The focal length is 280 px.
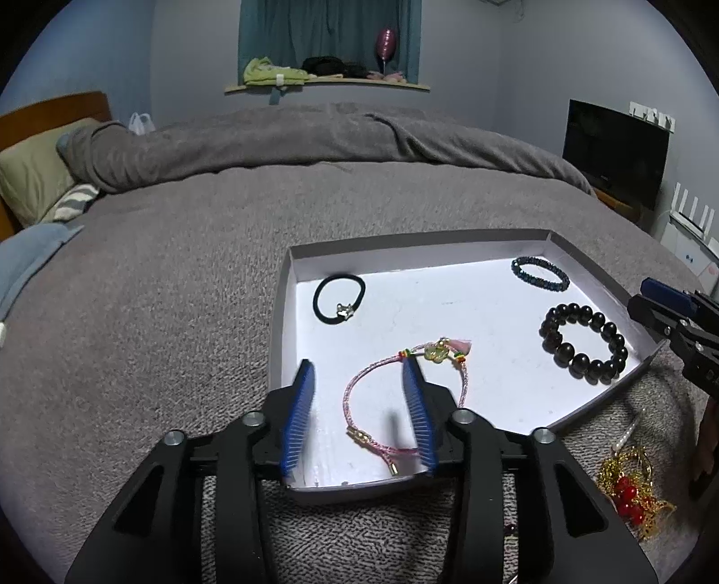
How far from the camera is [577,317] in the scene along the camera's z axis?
0.188 m

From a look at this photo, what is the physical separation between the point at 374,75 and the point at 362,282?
8.439ft

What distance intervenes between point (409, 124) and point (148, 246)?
666mm

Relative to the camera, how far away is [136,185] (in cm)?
56.3

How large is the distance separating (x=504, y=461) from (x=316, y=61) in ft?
8.142

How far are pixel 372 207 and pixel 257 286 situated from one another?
21.4cm

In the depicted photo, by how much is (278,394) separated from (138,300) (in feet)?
0.737

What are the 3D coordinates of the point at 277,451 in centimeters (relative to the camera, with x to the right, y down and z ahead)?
(-2.4, 4.5, 6.7)

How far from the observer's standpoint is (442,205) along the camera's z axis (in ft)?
1.306

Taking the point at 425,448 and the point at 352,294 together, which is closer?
the point at 425,448

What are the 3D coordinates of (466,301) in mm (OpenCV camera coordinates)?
(89, 8, 219)

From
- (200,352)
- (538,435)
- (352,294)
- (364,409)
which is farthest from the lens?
(352,294)

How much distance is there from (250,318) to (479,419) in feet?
0.577

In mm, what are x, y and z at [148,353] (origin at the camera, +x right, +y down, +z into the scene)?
(-163, 46, 165)

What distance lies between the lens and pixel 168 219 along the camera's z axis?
0.373 meters

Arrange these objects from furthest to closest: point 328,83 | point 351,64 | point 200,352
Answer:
point 351,64
point 328,83
point 200,352

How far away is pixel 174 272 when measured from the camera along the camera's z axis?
24.9 centimetres

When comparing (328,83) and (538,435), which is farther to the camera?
(328,83)

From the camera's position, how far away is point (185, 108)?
148.6 cm

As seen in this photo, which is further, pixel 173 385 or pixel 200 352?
pixel 200 352

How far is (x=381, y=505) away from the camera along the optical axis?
98mm

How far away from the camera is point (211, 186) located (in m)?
0.494

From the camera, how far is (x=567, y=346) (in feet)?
0.512
